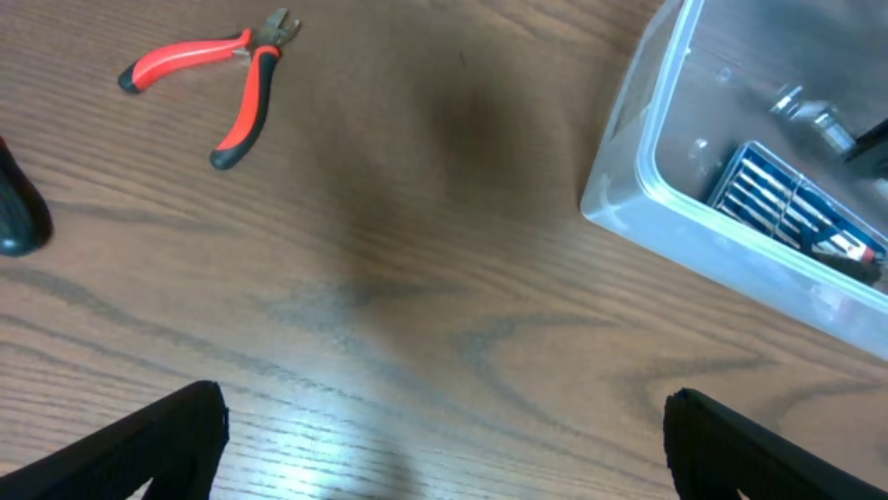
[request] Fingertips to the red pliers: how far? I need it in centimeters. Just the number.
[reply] 27.4
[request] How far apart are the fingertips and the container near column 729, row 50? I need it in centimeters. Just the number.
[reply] 36.5
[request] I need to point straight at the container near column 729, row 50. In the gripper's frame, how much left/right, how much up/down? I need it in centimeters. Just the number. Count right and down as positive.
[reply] [20.9, -6.0]
